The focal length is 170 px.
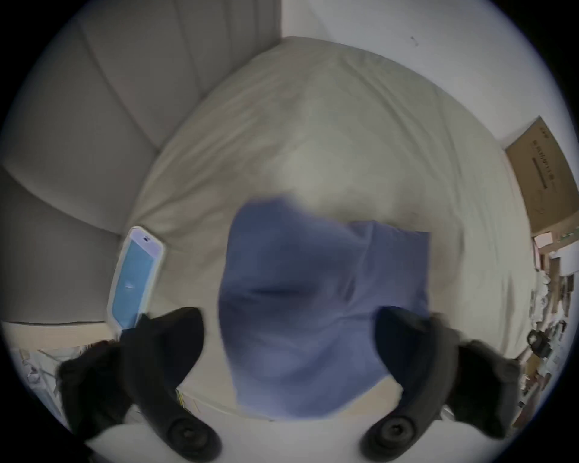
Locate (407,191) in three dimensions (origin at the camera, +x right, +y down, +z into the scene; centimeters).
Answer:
(23.2, -8.0, 28.0)

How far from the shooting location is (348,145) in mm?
298

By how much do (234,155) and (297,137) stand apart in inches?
4.92

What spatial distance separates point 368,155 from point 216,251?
33.2cm

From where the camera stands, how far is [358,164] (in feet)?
0.949

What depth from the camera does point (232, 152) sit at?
298 mm

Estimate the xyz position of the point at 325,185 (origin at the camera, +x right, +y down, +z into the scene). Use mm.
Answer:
(60, -79, 279)

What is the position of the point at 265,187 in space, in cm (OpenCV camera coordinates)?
(-4.0, -7.6, 27.8)

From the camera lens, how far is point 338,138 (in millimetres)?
301

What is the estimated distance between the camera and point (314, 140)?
299mm

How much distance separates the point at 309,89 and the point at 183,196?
39.1cm

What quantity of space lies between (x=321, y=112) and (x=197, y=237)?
361 millimetres

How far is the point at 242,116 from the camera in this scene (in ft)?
1.046

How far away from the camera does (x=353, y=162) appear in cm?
28.9

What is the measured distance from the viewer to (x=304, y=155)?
29.1cm

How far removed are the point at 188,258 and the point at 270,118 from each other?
1.052 ft

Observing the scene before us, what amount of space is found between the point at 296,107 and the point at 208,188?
26.2 cm

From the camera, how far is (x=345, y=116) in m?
0.316

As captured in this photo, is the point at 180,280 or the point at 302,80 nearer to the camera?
the point at 180,280
